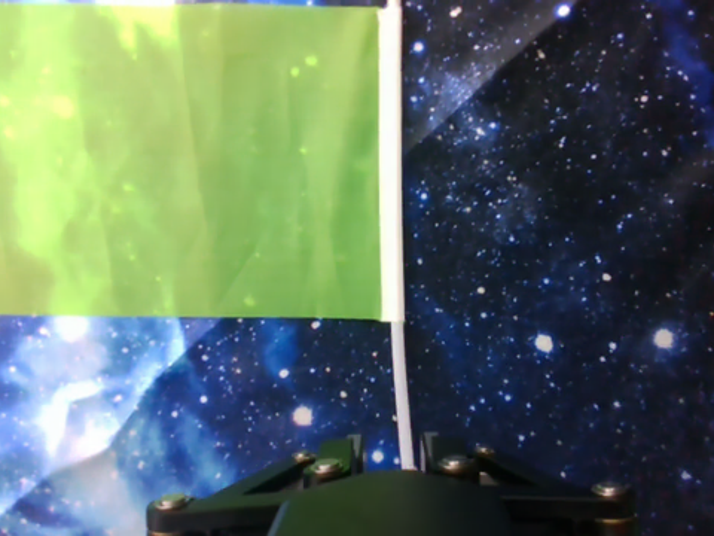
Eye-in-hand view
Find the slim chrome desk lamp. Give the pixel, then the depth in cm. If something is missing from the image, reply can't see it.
can't see it
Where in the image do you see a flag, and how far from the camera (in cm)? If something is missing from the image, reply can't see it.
(161,157), 30 cm
